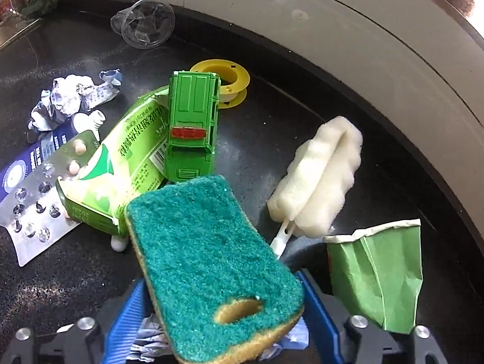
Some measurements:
how wide the green-topped sponge near (211, 255) is?
Answer: approx. 6.0 cm
In this picture, how far from the camera is the green-topped sponge near (211, 255)?
Answer: approx. 10.8 cm
